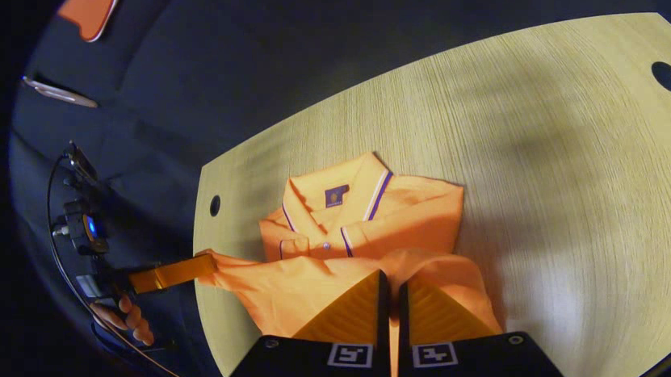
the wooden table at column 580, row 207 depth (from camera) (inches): 6.1
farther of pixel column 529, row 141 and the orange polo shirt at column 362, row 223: orange polo shirt at column 362, row 223
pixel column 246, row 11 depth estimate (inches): 8.0
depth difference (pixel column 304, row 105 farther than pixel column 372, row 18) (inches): 8.0
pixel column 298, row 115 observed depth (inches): 18.0
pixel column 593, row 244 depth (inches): 5.4
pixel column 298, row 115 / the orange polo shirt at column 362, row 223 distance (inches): 10.6
